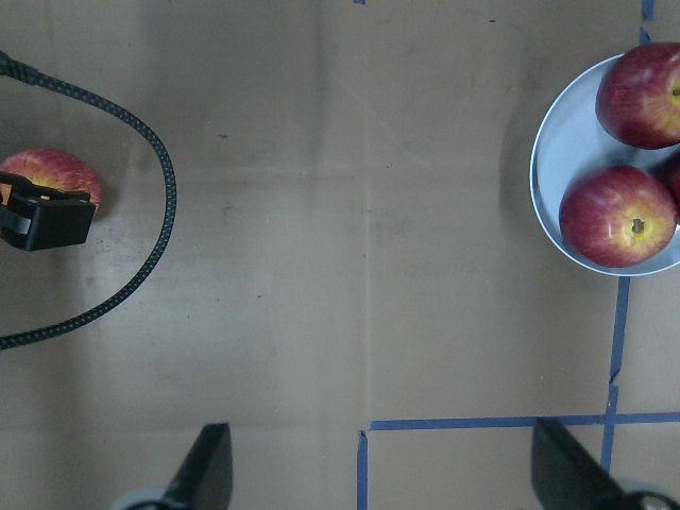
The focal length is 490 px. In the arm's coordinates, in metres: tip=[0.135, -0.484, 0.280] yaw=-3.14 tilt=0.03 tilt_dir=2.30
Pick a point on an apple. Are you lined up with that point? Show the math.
Apple: at (617, 211)
Going straight down, the gripper lands at: (352, 281)
Offset right in the picture ≈ 0.196 m
Offset up in the picture ≈ 0.061 m
Picture right, in the arm's axes = (cos(yaw), sin(yaw)) = (cos(-3.14), sin(-3.14)) = (-1.000, -0.002)
Picture up, in the arm's axes = (-sin(yaw), cos(yaw)) = (0.002, -1.000)
Move = offset right * picture right + offset up * picture up = 0.196 * (-1.000, -0.002) + 0.061 * (0.002, -1.000) = (-0.196, -0.061) m
Goal = tip + move = (0.135, -0.484) + (-0.196, -0.061) = (-0.061, -0.545) m
Distance to move = sqrt((-0.196)^2 + (-0.061)^2) = 0.205 m
Lined up (within 0.02 m)? 0.205 >= 0.02, so no
